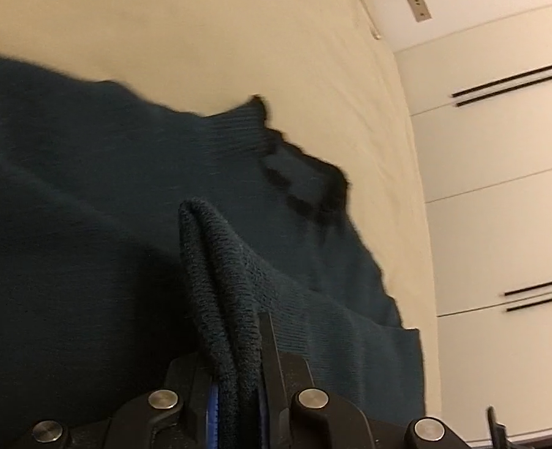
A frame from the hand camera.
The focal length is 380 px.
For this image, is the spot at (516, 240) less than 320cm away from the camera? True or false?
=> True
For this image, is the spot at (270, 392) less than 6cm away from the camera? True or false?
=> False
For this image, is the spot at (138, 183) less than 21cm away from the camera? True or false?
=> True
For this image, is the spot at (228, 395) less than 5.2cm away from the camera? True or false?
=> False
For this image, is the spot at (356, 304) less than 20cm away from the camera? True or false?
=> False
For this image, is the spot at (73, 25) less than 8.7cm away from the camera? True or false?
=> False
